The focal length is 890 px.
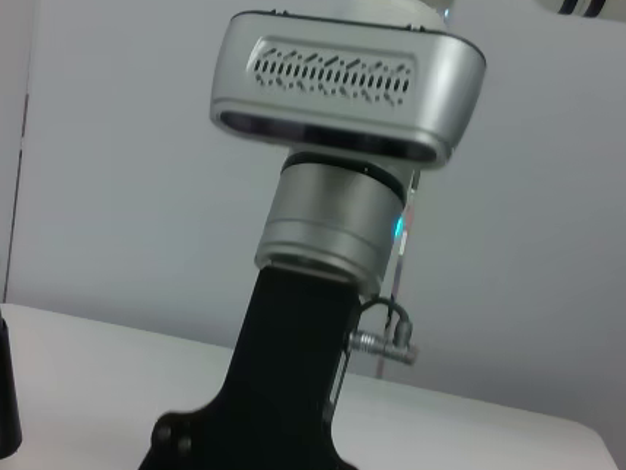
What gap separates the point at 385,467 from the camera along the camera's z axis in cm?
65.4

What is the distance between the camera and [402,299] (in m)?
0.899

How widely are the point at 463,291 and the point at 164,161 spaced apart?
1.062ft

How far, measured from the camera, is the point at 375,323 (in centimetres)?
90.7

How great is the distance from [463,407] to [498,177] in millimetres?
223

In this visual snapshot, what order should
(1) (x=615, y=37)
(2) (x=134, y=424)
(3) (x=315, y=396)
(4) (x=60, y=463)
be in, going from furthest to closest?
1. (1) (x=615, y=37)
2. (2) (x=134, y=424)
3. (4) (x=60, y=463)
4. (3) (x=315, y=396)

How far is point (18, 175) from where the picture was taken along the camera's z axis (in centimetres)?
89.4

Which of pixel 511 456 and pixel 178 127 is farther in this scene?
pixel 178 127

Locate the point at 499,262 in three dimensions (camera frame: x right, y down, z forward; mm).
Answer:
(181, 26, 887)

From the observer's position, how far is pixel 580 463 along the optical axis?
0.737 meters

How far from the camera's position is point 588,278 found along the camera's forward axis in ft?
2.902

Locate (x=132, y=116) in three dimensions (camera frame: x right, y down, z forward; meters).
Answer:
(-0.181, -0.119, 0.877)

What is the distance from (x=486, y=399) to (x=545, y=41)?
351 mm

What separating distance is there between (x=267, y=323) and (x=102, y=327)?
51.1cm

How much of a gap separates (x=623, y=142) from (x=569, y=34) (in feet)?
0.371

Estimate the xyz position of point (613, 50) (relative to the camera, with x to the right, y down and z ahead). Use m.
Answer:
(0.276, -0.171, 0.851)

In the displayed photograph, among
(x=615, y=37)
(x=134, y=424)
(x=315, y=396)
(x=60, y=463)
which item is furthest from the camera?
(x=615, y=37)

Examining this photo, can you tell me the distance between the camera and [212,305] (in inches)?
35.75

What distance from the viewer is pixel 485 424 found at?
78.6cm

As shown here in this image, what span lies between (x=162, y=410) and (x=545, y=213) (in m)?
0.419

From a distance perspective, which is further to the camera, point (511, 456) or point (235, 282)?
point (235, 282)

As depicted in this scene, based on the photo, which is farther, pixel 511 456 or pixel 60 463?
pixel 511 456

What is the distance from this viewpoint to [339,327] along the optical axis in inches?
14.80
